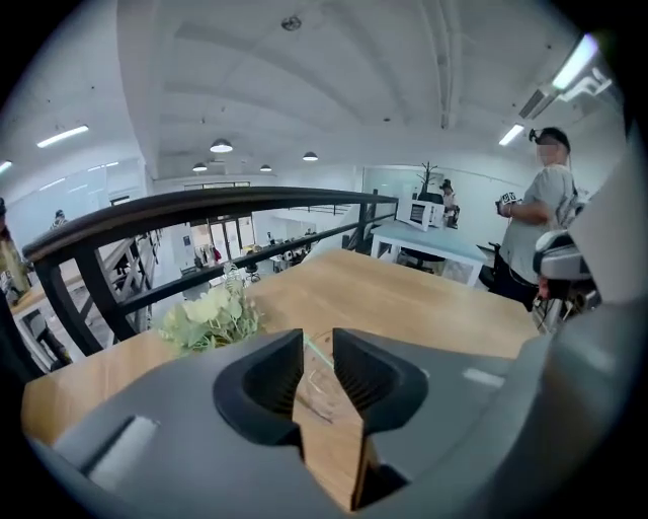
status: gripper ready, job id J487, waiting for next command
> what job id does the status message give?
job id J487
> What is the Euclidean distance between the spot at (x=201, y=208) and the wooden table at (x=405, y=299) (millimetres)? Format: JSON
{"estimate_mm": 586}
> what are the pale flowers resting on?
the pale flowers are on the wooden table.
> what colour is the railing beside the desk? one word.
black
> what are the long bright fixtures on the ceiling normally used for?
they're used to light up the room.
